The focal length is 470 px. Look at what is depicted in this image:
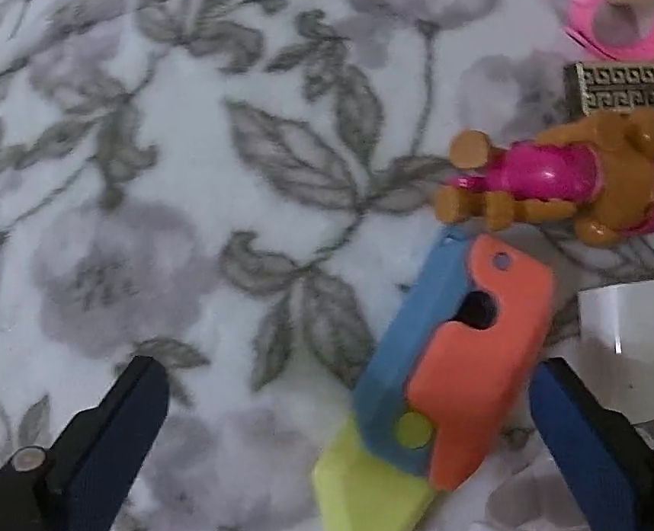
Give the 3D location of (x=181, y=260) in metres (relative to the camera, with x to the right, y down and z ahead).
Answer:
(-0.049, -0.001, 0.153)

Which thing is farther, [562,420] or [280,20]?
[280,20]

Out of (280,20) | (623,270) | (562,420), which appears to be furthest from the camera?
(280,20)

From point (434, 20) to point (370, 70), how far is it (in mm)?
35

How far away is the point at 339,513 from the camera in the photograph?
123mm

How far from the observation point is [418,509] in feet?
0.39

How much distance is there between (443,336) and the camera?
121 mm

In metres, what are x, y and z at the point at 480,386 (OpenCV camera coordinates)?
(0.041, 0.033, 0.118)

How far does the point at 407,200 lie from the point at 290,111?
2.05 inches

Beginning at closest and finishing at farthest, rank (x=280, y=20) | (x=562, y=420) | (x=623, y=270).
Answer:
(x=562, y=420)
(x=623, y=270)
(x=280, y=20)

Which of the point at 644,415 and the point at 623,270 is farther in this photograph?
the point at 623,270

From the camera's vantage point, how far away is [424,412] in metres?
0.12

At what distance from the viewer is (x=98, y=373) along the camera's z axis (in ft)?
0.49

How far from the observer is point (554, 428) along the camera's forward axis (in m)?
0.09

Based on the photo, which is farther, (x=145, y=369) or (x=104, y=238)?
(x=104, y=238)

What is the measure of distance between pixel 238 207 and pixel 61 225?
7.3 cm

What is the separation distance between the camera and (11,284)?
0.16 m

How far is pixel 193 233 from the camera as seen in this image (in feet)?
0.50

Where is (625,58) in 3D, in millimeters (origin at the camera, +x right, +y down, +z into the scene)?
(118, -80, 144)

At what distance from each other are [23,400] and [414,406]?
145mm

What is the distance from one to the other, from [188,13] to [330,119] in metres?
0.08

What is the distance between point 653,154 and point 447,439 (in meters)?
0.10

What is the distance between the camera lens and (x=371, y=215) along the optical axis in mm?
150
